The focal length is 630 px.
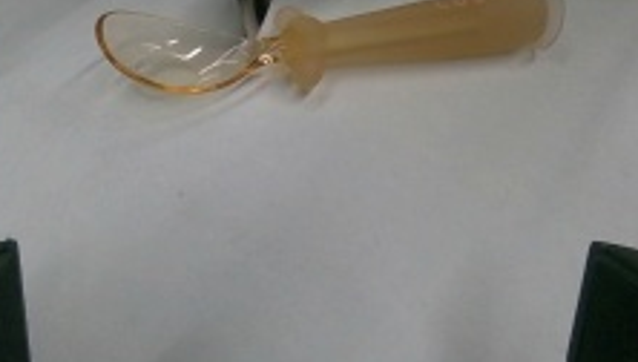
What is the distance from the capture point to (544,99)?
187 mm

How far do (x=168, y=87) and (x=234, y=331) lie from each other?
2.84 inches

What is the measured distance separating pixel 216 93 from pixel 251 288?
62 millimetres

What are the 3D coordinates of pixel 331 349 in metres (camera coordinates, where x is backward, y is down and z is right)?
(-0.128, 0.035, 0.002)

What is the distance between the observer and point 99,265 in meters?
0.132

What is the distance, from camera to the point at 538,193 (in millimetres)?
163

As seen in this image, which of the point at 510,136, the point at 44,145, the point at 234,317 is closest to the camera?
the point at 234,317

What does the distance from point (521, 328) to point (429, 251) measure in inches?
1.01

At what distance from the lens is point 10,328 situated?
0.258 feet

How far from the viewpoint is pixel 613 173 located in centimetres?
17.2

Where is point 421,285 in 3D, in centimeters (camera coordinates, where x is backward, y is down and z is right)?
(-14.1, 2.3, 2.2)

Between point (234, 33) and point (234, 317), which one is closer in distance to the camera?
point (234, 317)

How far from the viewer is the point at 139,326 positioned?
0.124m

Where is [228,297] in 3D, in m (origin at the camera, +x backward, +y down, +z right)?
(-0.132, 0.025, -0.020)

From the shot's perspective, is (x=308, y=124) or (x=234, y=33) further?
(x=234, y=33)

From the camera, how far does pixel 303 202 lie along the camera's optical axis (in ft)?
0.496

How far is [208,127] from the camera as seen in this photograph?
163mm

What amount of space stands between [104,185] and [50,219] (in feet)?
0.051

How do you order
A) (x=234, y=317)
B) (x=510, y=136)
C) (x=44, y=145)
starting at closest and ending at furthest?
(x=234, y=317) → (x=44, y=145) → (x=510, y=136)

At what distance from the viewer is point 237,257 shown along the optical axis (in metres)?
0.139

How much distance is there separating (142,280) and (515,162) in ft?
0.329

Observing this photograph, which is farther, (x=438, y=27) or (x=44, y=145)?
(x=438, y=27)

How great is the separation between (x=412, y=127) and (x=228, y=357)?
0.082 m
